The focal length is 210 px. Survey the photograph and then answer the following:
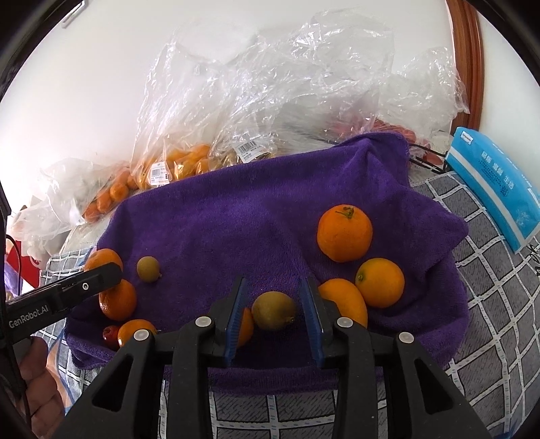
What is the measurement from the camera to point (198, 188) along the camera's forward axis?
0.23m

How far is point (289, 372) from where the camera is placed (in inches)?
3.31

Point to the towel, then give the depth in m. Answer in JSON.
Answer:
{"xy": [236, 220], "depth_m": 0.208}

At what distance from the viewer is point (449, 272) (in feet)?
0.32

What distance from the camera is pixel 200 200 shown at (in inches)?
9.21

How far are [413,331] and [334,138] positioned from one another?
23.1cm

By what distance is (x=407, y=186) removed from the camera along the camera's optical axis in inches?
7.46

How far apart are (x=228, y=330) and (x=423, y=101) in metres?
0.39

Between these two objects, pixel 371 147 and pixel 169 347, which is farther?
pixel 371 147

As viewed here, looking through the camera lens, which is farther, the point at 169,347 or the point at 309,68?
the point at 309,68

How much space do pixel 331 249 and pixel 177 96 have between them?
303 millimetres

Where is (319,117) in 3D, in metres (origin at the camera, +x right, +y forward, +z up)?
(0.053, 0.217, 0.134)

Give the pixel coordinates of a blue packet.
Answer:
(496,189)

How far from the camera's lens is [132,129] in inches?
12.34

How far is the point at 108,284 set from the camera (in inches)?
4.80

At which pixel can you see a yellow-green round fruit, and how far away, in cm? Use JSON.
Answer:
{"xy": [273, 311], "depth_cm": 11.8}

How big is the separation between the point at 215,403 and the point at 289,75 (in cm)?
30.7

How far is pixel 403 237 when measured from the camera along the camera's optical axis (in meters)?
0.14

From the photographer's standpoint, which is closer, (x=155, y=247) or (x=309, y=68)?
(x=309, y=68)

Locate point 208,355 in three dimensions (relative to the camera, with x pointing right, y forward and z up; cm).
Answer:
(-2.4, 6.3, -4.5)
